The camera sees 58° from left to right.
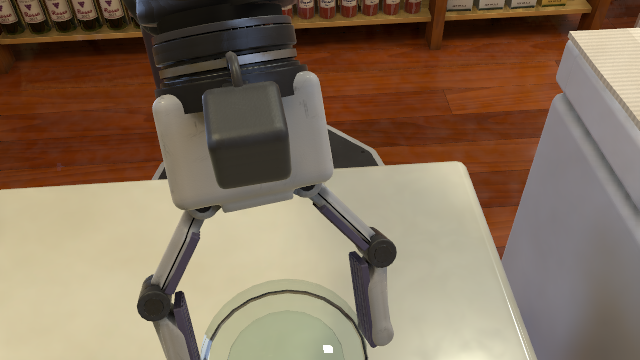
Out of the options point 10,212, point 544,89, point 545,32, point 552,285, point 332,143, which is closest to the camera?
point 10,212

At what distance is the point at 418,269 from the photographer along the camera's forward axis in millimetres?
452

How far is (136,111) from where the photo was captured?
1.881m

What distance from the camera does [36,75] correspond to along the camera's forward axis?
204.3cm

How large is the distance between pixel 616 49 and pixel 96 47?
200.7 cm

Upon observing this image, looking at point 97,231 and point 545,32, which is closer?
point 97,231

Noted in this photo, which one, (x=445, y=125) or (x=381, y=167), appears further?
(x=445, y=125)

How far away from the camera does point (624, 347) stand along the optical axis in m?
0.504

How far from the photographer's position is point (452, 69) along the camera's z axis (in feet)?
6.617

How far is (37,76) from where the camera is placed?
6.689 feet

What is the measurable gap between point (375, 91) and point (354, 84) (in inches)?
3.16

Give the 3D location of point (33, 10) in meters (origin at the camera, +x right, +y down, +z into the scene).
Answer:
(-0.961, -0.568, 1.943)

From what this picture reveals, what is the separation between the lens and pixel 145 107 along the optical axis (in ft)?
6.218

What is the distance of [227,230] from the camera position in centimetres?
48.5

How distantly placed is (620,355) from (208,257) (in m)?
0.370

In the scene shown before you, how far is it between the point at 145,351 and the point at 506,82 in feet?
5.836

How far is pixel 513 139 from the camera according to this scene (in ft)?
5.716

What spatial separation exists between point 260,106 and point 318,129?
0.081 metres

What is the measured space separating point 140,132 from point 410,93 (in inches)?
34.56

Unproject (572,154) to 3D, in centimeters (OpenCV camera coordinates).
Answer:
(25.2, -2.5, 57.7)

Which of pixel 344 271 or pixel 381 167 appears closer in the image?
pixel 344 271

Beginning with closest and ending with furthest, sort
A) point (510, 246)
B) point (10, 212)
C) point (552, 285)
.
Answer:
point (10, 212) < point (552, 285) < point (510, 246)

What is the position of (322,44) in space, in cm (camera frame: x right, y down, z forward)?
(0.9, -50.4, 215.3)
